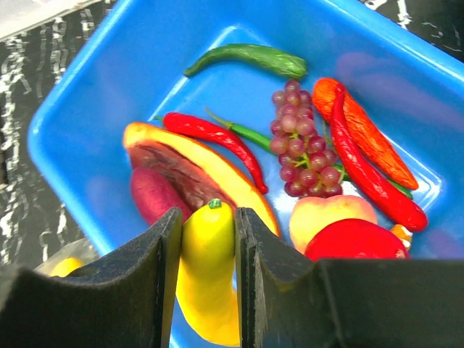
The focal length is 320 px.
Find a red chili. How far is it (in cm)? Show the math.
Pixel: (399, 208)
Opposite edges: (332, 109), (409, 229)
Size in pixels = √((409 - 332)² + (229 - 109)²) = 143 px
True size ≈ 13.5 cm
Distance = focal length × true size / size in pixels = 320 × 13.5 / 143 = 30.2 cm
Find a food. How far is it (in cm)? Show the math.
Pixel: (317, 212)
Opposite edges: (289, 230), (365, 200)
Size in pixels = √((365 - 289)² + (230 - 200)²) = 82 px
True size ≈ 7.4 cm
Distance = focal length × true size / size in pixels = 320 × 7.4 / 82 = 28.9 cm
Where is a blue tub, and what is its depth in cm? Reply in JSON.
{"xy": [453, 119], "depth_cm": 23.6}
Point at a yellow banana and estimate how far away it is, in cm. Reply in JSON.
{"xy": [206, 293], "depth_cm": 15.3}
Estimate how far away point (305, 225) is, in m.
0.28
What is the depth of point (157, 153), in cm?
40.0
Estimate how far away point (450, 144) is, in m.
0.26
